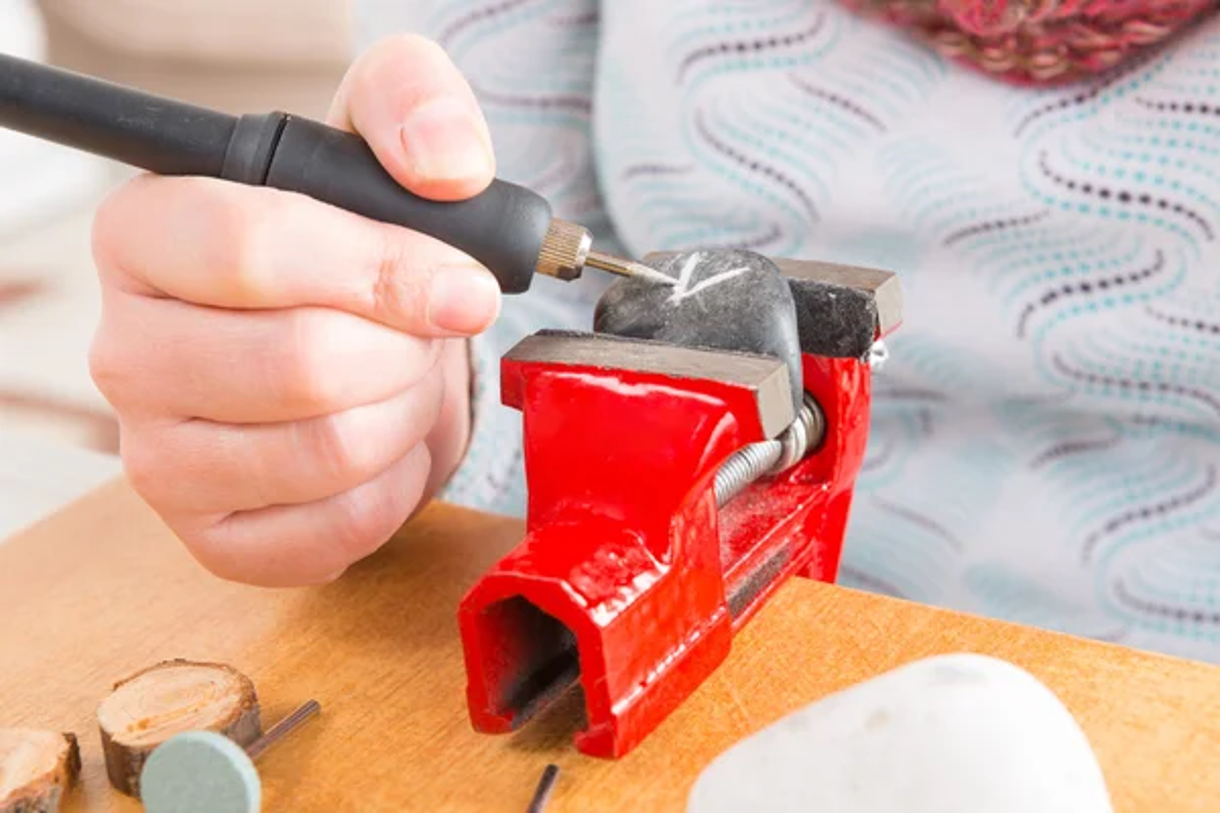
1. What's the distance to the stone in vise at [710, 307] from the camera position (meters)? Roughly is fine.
roughly 0.39 m
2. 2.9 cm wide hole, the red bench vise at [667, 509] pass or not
no
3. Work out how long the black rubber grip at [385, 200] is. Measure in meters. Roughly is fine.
roughly 0.05 m
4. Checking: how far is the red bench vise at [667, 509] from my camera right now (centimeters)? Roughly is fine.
roughly 37 cm
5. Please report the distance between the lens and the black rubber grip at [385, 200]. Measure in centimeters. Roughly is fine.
roughly 39 cm
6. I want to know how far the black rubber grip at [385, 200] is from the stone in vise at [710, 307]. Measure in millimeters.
roughly 63 mm
